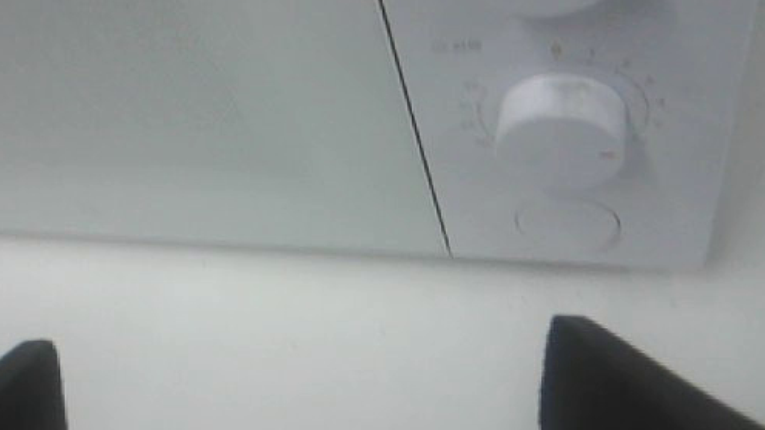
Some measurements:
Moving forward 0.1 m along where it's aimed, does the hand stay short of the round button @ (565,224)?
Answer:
yes
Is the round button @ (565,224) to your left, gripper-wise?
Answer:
no
